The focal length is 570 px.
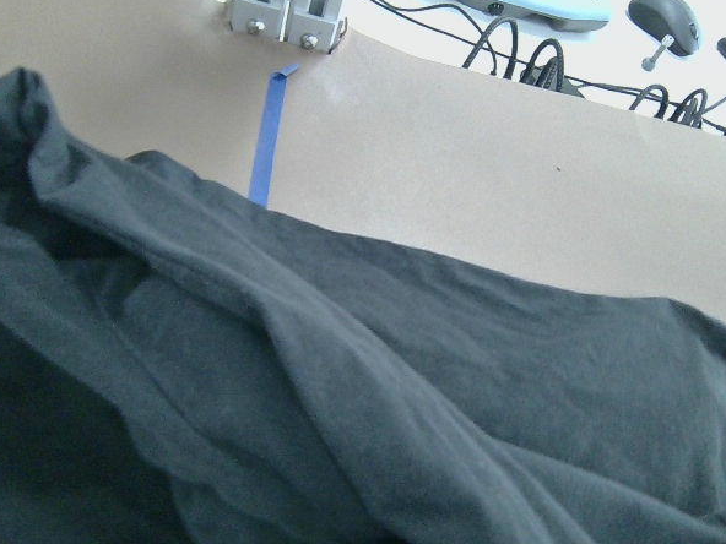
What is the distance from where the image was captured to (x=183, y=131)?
0.29 meters

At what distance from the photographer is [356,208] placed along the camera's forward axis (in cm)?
30.1

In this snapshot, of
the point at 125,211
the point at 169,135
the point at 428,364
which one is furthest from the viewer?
the point at 169,135

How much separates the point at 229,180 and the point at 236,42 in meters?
0.11

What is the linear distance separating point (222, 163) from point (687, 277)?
284 millimetres

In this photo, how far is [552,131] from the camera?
1.268ft

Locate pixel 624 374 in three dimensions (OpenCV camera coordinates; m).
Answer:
(0.128, 0.050, 0.279)

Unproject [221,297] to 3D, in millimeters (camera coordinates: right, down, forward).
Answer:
(-52, 9, 207)

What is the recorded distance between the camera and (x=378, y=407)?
19.0 centimetres

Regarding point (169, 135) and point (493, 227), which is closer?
point (169, 135)

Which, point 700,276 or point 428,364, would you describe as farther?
point 700,276

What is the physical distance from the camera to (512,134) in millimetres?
372

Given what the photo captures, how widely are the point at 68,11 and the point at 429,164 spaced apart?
0.729ft

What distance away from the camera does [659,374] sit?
0.937ft

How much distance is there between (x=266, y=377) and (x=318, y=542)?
5.9 centimetres

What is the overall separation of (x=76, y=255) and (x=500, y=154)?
0.823ft

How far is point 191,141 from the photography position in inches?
11.49

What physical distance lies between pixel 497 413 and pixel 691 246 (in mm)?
208

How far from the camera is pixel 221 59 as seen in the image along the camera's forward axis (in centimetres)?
32.9

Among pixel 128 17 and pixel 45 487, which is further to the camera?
pixel 128 17

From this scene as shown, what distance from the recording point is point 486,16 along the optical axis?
64.6cm

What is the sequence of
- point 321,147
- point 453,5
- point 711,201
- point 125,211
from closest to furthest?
point 125,211 < point 321,147 < point 711,201 < point 453,5

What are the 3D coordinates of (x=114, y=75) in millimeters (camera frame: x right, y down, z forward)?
(-132, -105, 300)
